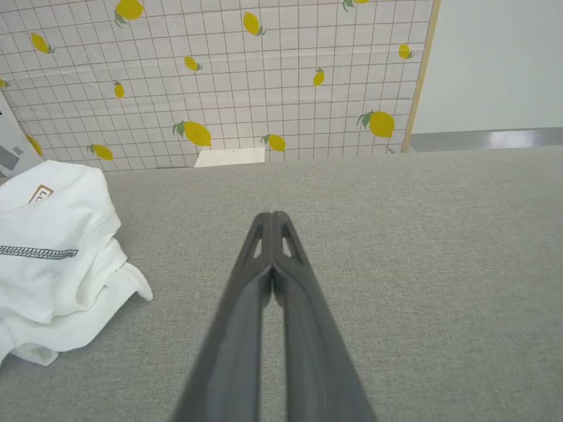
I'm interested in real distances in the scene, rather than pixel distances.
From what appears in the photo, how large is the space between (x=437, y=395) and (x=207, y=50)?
2.792 feet

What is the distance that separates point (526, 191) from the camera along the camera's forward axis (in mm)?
348

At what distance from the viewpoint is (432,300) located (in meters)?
0.238

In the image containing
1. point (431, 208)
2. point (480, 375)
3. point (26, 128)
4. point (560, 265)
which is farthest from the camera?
point (26, 128)

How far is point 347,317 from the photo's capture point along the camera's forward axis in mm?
228

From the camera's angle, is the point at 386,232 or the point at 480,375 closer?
the point at 480,375

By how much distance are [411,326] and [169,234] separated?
0.803 ft

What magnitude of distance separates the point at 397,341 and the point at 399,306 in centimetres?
3.0

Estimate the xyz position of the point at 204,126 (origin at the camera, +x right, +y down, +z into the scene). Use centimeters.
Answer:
(-24.5, -27.2, 89.1)

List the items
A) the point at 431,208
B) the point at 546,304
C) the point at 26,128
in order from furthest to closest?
the point at 26,128 > the point at 431,208 > the point at 546,304

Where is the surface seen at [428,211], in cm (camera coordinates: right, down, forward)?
(16.0, 0.0, 32.1)

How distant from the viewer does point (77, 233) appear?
0.759 ft

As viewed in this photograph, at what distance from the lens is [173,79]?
31.34 inches

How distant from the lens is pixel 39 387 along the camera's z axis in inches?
7.63

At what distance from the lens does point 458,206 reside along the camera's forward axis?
1.071 ft

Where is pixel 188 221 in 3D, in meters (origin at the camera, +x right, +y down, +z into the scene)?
(-0.108, 0.012, 0.325)

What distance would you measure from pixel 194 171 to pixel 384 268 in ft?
0.982

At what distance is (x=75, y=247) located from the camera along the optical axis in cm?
23.2

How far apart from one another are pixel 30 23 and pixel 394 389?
1.084 m

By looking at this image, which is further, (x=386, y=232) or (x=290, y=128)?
(x=290, y=128)

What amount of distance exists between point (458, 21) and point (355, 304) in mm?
1050

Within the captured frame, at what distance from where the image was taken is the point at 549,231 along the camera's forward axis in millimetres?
294

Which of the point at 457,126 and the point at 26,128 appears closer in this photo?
the point at 26,128
